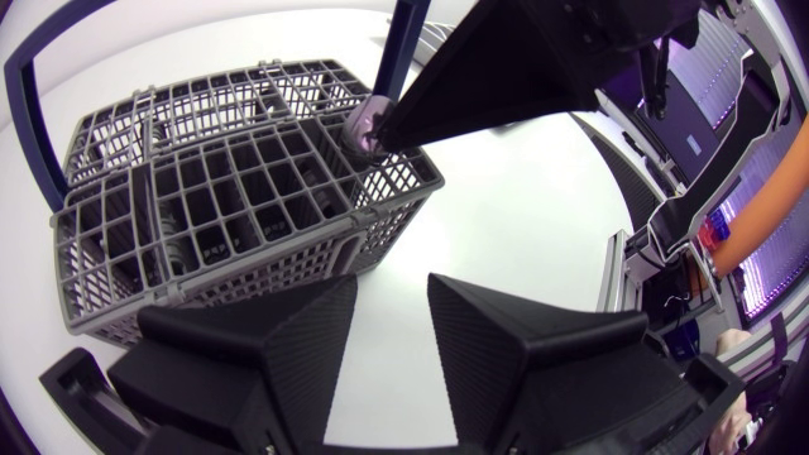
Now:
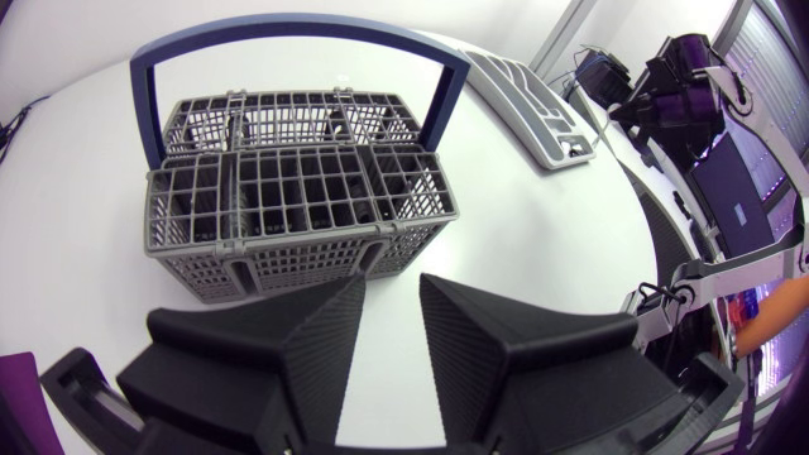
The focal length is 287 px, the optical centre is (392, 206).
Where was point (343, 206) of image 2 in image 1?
[298, 200]
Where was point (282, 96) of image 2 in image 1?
[198, 84]
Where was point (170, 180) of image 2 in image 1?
[76, 220]
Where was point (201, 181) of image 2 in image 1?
[115, 211]
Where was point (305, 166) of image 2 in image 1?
[238, 158]
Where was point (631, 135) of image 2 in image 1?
hidden
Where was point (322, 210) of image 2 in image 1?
[273, 211]
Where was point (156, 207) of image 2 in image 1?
[69, 262]
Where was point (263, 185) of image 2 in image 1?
[189, 195]
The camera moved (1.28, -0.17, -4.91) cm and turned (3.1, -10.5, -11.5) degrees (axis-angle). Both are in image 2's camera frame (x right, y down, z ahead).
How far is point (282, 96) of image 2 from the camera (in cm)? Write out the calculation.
Same point in image 1: (198, 84)
Lens distortion: too large to triangulate
Estimated depth ≈ 22.7 cm
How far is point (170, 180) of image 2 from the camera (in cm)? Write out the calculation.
Same point in image 1: (76, 220)
Lens distortion: too large to triangulate
Estimated depth ≈ 15.1 cm
